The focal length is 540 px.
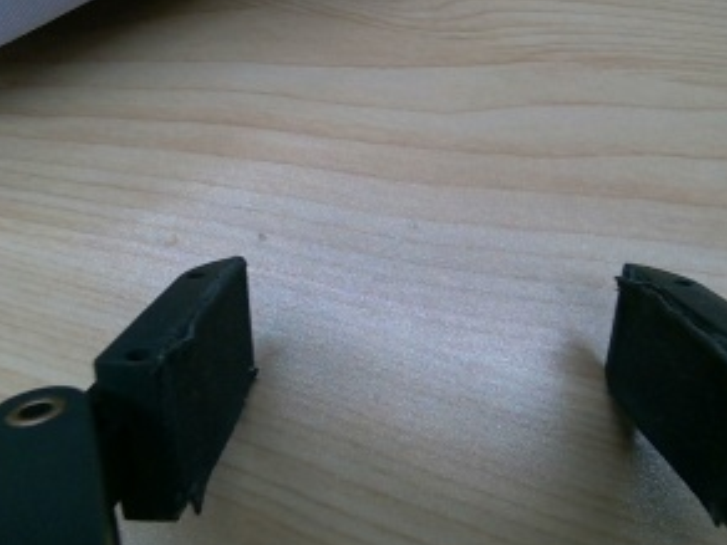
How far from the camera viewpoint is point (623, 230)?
11.7 cm

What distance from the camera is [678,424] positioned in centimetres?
7.2

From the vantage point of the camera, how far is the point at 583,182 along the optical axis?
0.124m

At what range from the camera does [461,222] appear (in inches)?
4.70

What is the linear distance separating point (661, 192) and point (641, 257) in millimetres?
19

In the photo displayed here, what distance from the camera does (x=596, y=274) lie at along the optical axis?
112mm

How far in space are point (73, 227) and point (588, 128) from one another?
123mm

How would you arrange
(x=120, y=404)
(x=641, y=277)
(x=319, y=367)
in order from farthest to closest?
(x=319, y=367) > (x=641, y=277) > (x=120, y=404)

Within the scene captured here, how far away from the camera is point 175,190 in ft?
0.412

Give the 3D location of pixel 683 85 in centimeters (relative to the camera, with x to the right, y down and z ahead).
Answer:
(8.4, -4.9, 13.8)

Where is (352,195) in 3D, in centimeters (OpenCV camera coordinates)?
(-0.2, -1.8, 12.4)

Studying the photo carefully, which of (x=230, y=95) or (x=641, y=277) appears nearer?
(x=641, y=277)

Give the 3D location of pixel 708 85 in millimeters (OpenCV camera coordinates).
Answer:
(90, -49, 138)

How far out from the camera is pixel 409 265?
115mm

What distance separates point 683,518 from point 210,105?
5.30 inches

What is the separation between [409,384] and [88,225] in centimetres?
7.9

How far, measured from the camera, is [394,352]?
10.5 centimetres

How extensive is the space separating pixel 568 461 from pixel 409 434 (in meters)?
0.029

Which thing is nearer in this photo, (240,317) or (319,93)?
(240,317)

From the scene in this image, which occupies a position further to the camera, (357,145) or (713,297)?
(357,145)

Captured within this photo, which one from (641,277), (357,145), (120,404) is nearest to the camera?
(120,404)

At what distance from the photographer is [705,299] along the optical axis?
0.245ft
